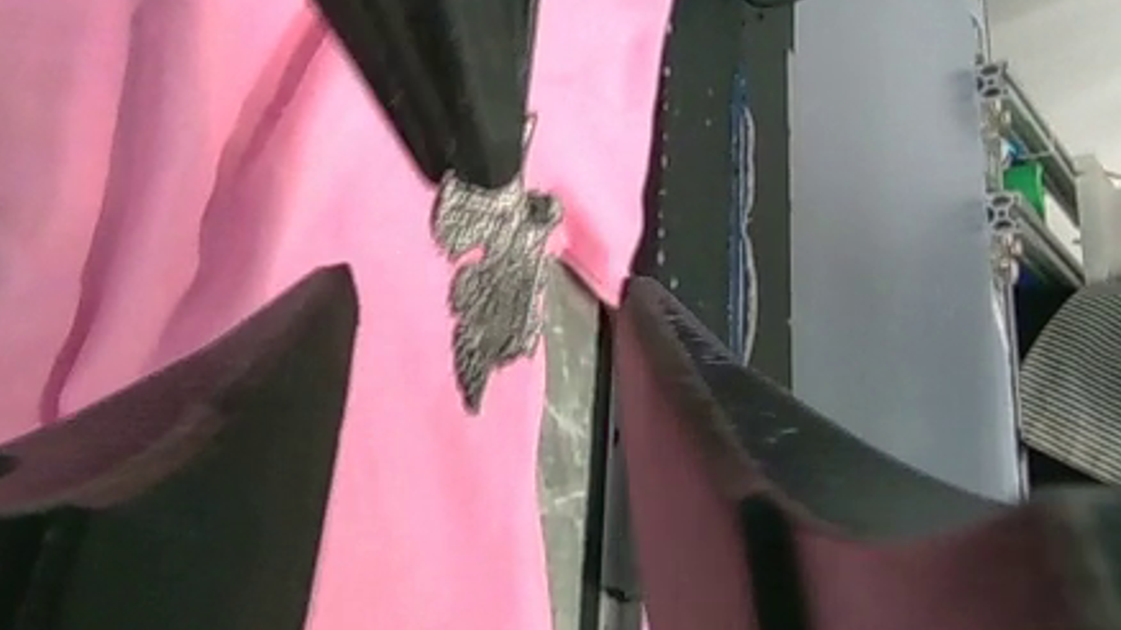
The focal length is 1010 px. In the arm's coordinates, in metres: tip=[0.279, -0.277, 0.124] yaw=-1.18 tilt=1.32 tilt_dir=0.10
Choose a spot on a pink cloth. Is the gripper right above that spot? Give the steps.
Pink cloth: pixel (42, 126)
Where the gripper would land: (483, 297)
Error right in the picture ≈ -0.025 m
Error up in the picture ≈ 0.045 m
Picture right, in the arm's axes = (cos(yaw), sin(yaw)) = (cos(-1.18), sin(-1.18)) = (0.381, -0.925)
Picture up, in the arm's axes = (-sin(yaw), cos(yaw)) = (0.925, 0.381)
Move = error right × picture right + error up × picture up = -0.025 × (0.381, -0.925) + 0.045 × (0.925, 0.381) = (0.032, 0.040) m
New position = tip + move = (0.279, -0.277) + (0.032, 0.040) = (0.311, -0.237) m
Length of the move = √(0.032² + 0.040²) = 0.051 m
Lined up (within 0.02 m)? 0.051 ≥ 0.02, so no
